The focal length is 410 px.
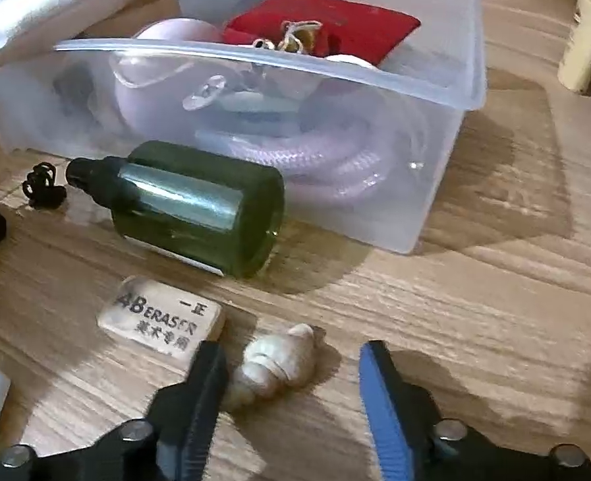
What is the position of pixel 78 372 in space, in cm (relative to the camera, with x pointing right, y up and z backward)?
(-7.6, -4.6, -12.3)

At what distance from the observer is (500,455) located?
0.219 ft

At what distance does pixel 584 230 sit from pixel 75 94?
24.5 cm

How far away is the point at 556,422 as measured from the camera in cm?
10.7

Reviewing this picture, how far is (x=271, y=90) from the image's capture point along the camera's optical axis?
0.390 feet

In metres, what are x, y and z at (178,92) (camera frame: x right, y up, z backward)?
(-0.041, 0.052, -0.134)

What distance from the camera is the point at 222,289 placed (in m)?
0.15

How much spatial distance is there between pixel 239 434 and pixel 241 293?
5.1 centimetres

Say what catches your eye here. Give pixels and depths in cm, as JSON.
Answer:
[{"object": "cream spiral seashell", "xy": [276, 366], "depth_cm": 11.8}, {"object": "white printed eraser", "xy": [162, 323], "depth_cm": 12.5}, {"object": "dark green bottle", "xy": [197, 211], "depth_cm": 12.7}]

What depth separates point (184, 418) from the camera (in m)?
0.08

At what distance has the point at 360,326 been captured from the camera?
13.5 cm

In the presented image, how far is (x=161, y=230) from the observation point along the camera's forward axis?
0.13 meters

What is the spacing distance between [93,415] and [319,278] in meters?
0.09

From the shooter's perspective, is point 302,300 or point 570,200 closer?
point 302,300

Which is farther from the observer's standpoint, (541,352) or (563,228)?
(563,228)

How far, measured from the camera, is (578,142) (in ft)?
0.69

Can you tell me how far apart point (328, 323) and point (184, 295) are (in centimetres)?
4.9

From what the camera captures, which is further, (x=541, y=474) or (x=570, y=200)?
(x=570, y=200)
